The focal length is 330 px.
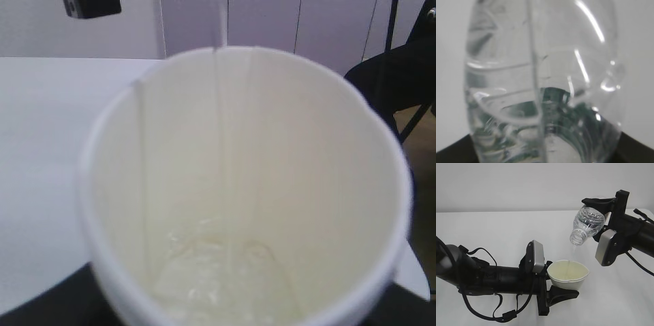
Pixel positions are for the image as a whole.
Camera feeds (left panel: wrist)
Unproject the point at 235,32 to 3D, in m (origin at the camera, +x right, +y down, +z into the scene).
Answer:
(0.093, -0.621, 1.740)

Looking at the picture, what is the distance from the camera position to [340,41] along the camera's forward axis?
1.726m

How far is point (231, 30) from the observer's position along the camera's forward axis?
173.7cm

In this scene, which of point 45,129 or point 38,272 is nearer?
point 38,272

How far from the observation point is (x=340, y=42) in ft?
5.672

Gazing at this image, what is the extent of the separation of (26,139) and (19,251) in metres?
0.147

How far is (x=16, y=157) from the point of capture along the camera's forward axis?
307 mm

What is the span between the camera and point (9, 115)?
369 mm

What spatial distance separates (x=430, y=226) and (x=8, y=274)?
1437 mm

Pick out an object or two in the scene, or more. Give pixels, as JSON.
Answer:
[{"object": "paper cup", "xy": [245, 171]}, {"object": "dark chair", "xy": [402, 74]}]

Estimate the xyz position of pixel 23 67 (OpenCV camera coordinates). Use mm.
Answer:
(-280, -123, 488)

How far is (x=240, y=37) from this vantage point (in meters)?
1.752

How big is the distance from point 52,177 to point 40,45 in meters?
0.577

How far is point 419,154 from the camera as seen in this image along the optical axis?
5.508ft

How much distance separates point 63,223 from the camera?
249 millimetres

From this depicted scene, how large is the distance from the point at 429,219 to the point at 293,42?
1.031 meters

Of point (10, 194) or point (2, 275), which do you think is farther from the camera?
point (10, 194)

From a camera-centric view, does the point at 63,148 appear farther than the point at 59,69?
No
